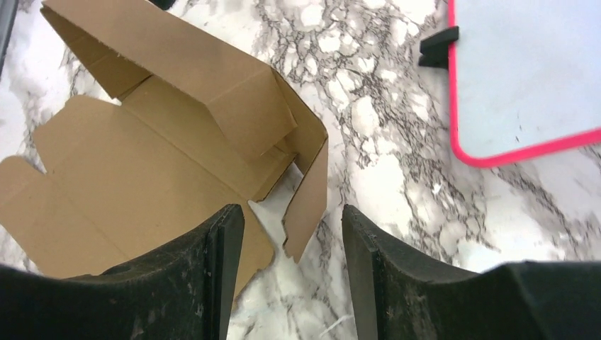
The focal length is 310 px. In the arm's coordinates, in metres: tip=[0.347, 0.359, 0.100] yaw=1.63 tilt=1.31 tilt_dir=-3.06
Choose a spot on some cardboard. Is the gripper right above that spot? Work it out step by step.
Cardboard: at (157, 159)
Spot straight below the gripper: (306, 246)
Error right in the picture ≈ -0.130 m
Error up in the picture ≈ 0.079 m
Picture right, in the arm's axes = (cos(yaw), sin(yaw)) = (cos(1.63), sin(1.63)) = (-0.059, 0.998)
Picture up, in the arm's axes = (-sin(yaw), cos(yaw)) = (-0.998, -0.059)
Move = error right · picture right + error up · picture up = -0.130 · (-0.059, 0.998) + 0.079 · (-0.998, -0.059) = (-0.071, -0.134) m
Target = tip + move = (0.347, 0.359) + (-0.071, -0.134) = (0.276, 0.225) m
Distance to move = √((-0.071)² + (-0.134)²) = 0.152 m
Lined up (within 0.02 m)? 0.152 ≥ 0.02, so no
